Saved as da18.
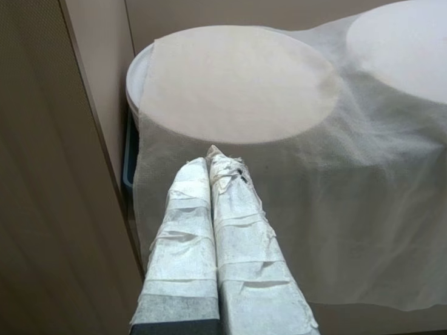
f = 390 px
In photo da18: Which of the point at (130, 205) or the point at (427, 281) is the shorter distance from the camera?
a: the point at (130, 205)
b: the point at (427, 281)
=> a
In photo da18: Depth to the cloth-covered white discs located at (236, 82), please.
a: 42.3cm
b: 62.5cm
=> a
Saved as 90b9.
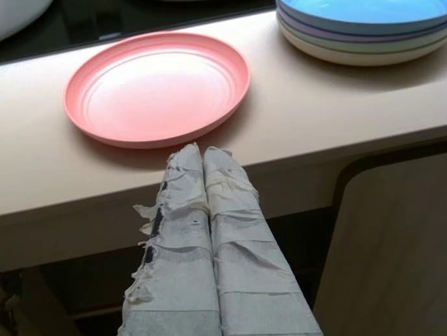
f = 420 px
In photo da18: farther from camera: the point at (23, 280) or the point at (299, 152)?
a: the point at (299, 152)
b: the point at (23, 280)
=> b
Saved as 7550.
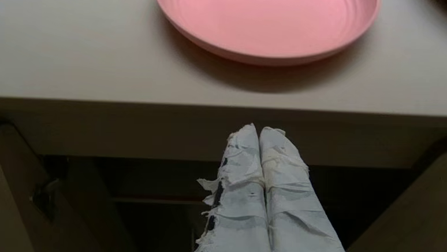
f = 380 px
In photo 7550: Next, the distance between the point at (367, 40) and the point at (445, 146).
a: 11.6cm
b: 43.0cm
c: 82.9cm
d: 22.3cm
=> a
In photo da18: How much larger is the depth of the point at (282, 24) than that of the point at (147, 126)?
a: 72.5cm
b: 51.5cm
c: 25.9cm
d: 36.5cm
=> c
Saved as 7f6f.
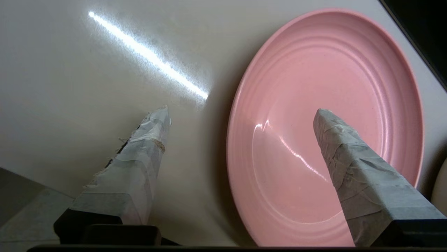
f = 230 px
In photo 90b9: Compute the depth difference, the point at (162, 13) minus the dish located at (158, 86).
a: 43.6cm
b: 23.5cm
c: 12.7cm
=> c
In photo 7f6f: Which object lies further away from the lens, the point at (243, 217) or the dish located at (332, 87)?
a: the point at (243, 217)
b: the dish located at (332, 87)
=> b
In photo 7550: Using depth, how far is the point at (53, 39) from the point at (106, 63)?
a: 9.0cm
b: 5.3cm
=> b
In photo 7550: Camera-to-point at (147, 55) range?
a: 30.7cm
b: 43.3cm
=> a
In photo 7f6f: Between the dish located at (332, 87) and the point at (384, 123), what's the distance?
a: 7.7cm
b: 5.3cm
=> a
